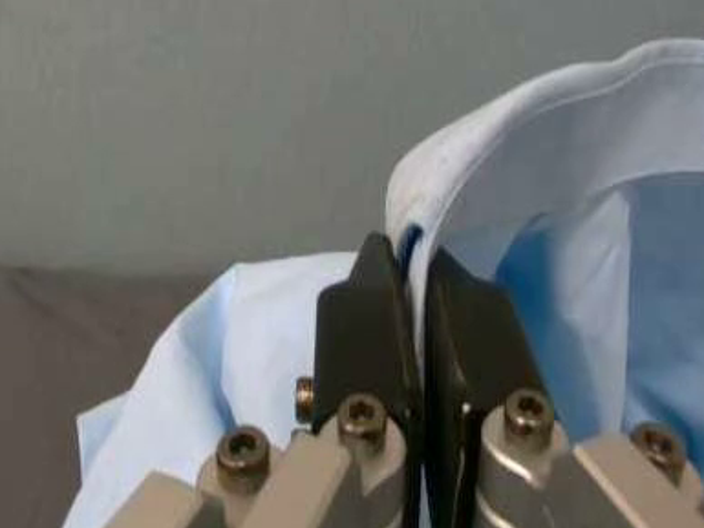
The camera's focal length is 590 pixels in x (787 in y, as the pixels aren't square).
Depth of pixel (564, 503) from the viewer? Around 8.2 centimetres.
depth of pixel (368, 176) It's 48.0 centimetres away.
Are the camera and pixel (509, 44) less than 20 centimetres apart? No.
